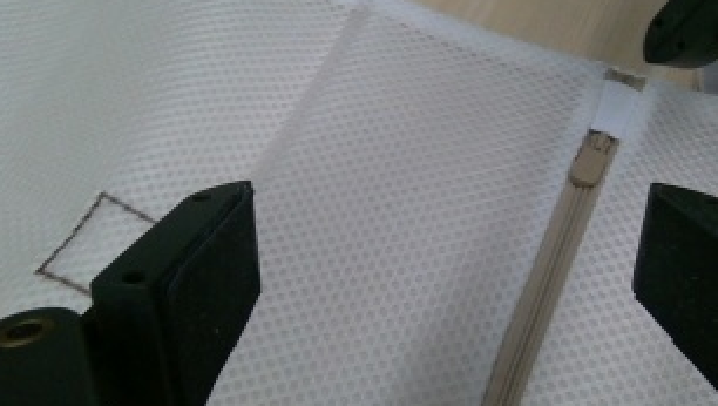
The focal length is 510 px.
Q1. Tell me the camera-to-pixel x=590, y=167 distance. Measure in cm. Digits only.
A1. 19.1

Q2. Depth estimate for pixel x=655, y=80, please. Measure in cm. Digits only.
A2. 20.7

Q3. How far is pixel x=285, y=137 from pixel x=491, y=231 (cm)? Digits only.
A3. 8.9

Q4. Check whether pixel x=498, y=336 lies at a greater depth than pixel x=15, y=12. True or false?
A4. false

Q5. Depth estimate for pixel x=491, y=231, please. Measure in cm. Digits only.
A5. 18.3

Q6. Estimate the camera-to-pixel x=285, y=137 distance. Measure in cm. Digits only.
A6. 20.6

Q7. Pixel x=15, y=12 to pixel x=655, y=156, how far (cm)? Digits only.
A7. 28.4

